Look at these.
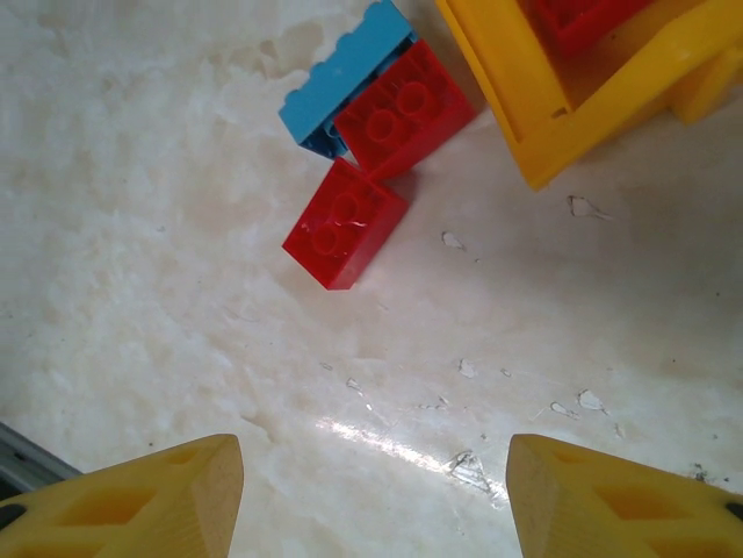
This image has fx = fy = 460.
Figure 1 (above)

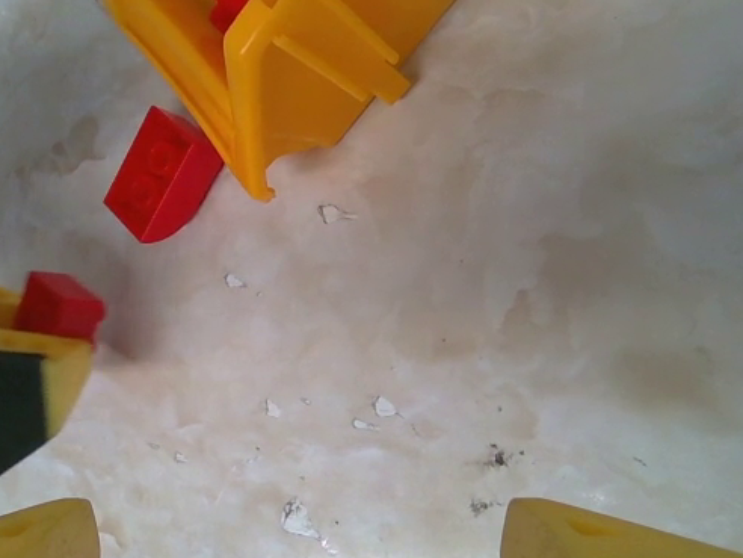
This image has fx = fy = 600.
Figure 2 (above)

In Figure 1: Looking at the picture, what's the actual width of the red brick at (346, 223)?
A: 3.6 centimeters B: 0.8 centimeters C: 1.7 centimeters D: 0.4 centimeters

A

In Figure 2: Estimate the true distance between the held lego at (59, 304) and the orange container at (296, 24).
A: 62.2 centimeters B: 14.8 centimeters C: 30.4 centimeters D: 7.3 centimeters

B

